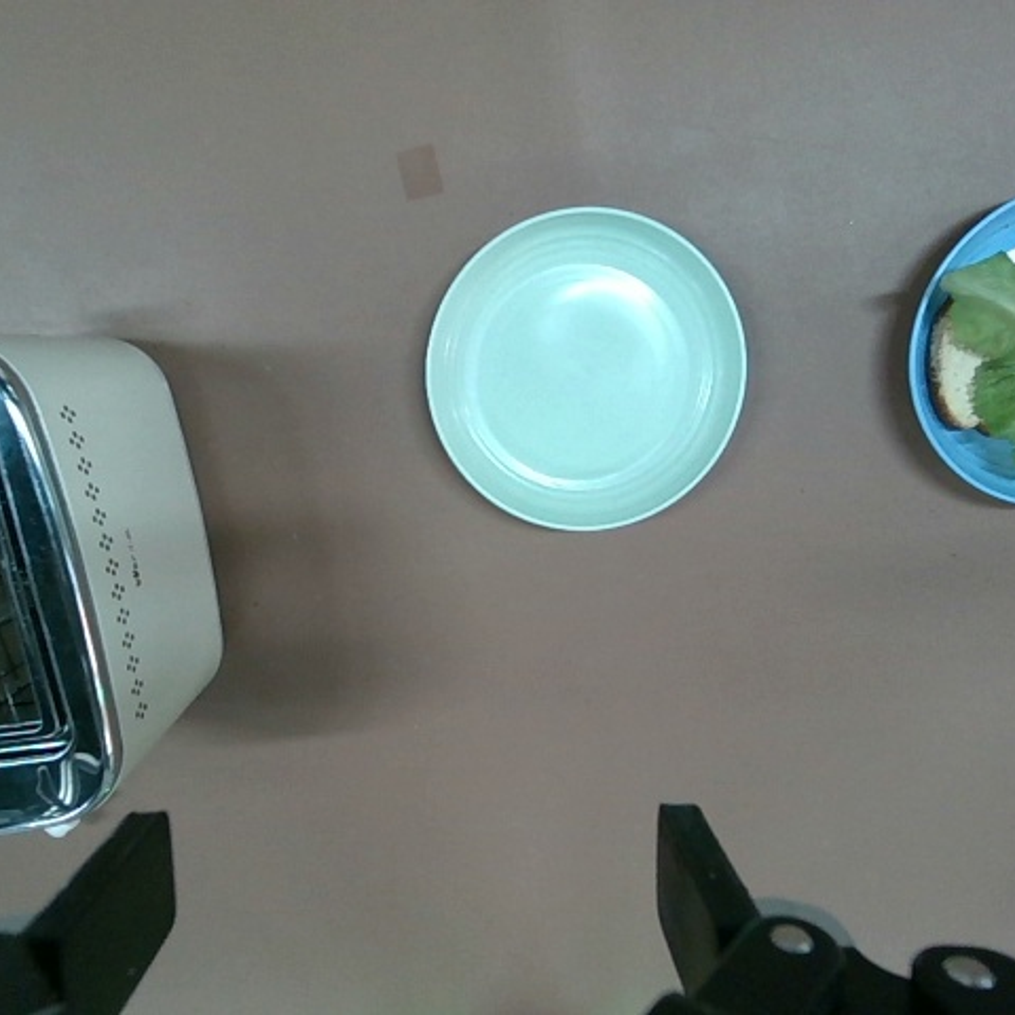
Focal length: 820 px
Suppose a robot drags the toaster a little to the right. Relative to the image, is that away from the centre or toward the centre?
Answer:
toward the centre
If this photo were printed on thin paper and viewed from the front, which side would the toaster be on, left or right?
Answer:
left
